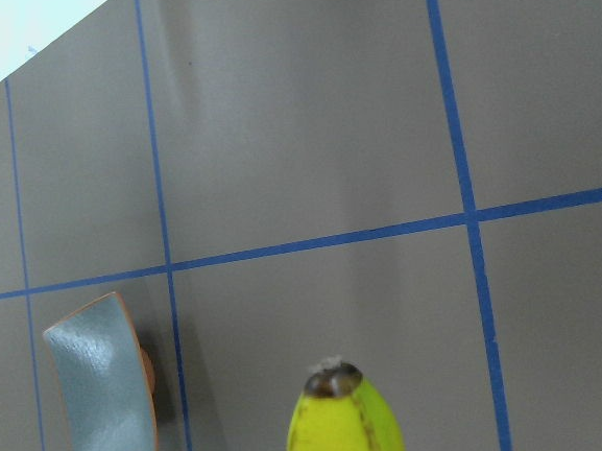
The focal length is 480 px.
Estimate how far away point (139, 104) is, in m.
0.655
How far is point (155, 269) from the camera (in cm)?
64.3
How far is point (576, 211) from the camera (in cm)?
35.9
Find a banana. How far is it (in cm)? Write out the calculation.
Position in the image: (344, 447)
Endpoints: (290, 426), (398, 426)
Size in the image = 398 − 290 = 108 px
Physical size ≈ 3.2 cm
Distance from the camera = focal length × physical size ÷ size in the image = 480 × 3.2 ÷ 108 = 14.2 cm
